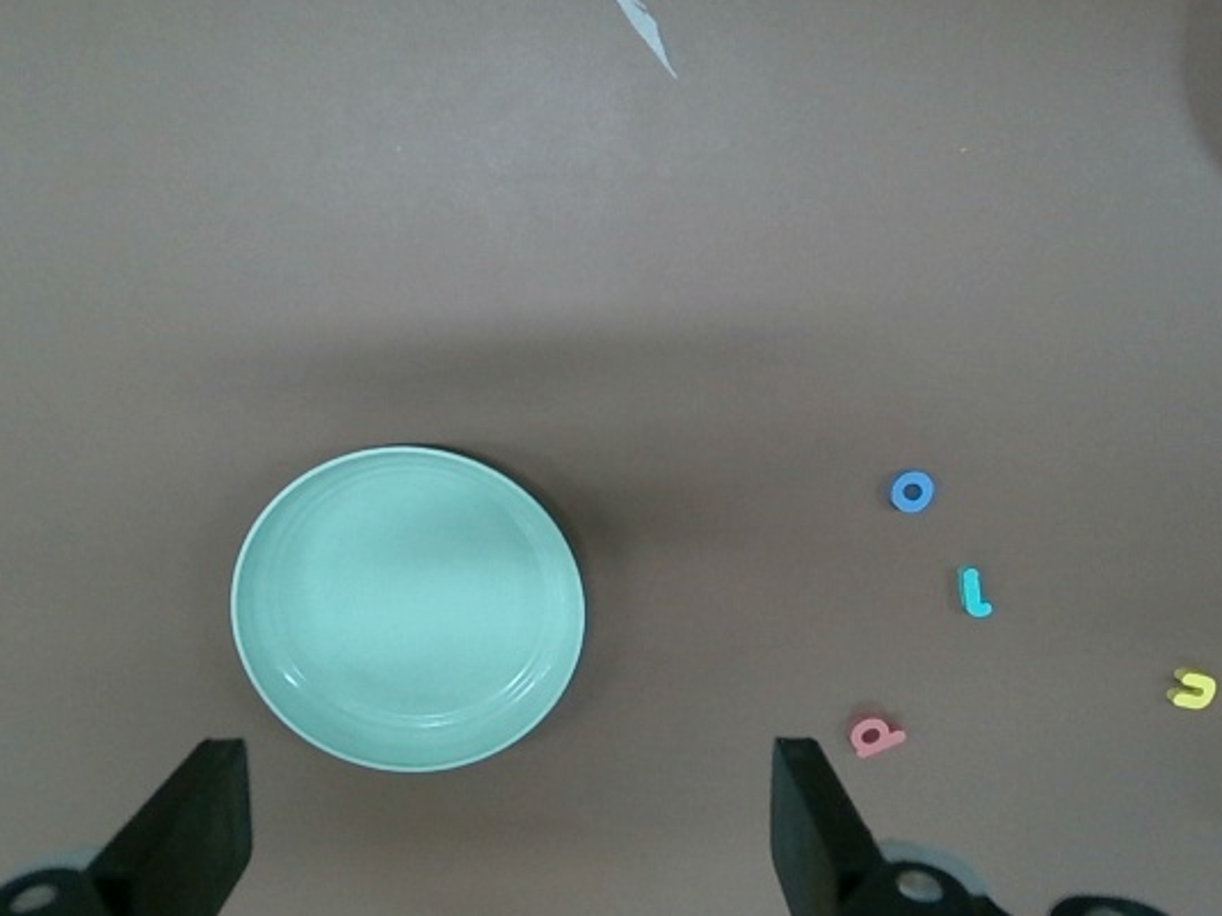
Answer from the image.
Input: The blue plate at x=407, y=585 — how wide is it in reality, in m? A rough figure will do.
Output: 0.20m
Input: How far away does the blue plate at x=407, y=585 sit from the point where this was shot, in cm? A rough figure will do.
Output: 51cm
